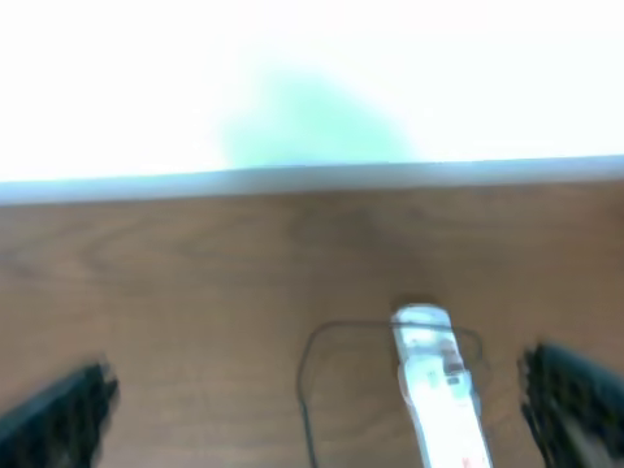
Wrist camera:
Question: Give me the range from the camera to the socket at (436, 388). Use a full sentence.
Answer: The camera is separated from the socket at (436, 388) by 42.9 cm.

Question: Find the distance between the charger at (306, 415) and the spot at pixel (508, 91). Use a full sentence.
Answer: A straight line from the charger at (306, 415) to the spot at pixel (508, 91) would be 43.6 cm long.

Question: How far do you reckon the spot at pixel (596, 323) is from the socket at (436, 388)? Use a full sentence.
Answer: The 3D distance between the spot at pixel (596, 323) and the socket at (436, 388) comes to 27.8 cm.

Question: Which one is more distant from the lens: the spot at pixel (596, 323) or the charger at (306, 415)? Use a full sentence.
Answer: Of the spot at pixel (596, 323) and the charger at (306, 415), the one farther from the camera is the spot at pixel (596, 323).

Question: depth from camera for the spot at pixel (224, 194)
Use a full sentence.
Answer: The spot at pixel (224, 194) is at a depth of 55.2 cm.

